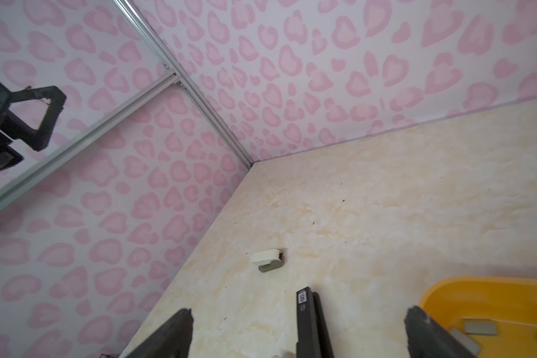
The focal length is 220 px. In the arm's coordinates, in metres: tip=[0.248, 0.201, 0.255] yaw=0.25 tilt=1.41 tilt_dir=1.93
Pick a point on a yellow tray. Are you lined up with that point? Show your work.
Yellow tray: at (513, 290)
Spot straight below the gripper: below the image
Gap right in the image: about 0.120 m
Gap up in the image: about 0.065 m
Image right, in the arm's axes = (cos(yaw), sin(yaw)) = (cos(0.25), sin(0.25)) = (0.969, 0.247)
Image up, in the arm's axes = (-sin(yaw), cos(yaw)) = (-0.247, 0.969)
Move = gap right * image right + gap up * image up = 0.120 * (0.969, 0.247) + 0.065 * (-0.247, 0.969) = (0.100, 0.093) m
Goal = tip + move = (0.248, 0.201) + (0.100, 0.093) = (0.348, 0.294) m
Length of the move = sqrt(0.100^2 + 0.093^2) = 0.137 m
Lined up (within 0.02 m)? 0.137 >= 0.02, so no
